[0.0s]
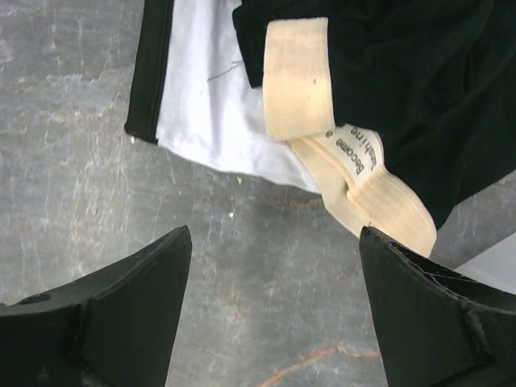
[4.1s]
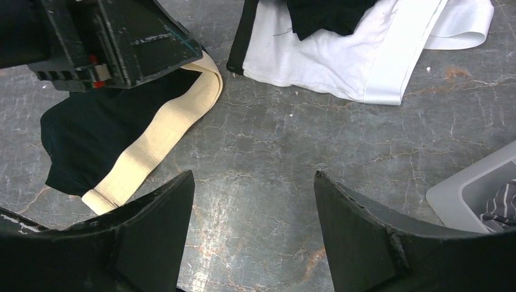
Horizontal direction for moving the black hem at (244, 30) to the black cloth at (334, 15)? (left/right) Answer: right
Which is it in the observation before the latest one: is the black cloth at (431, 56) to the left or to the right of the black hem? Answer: right
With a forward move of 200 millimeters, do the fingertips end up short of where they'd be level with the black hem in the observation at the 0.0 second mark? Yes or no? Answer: no
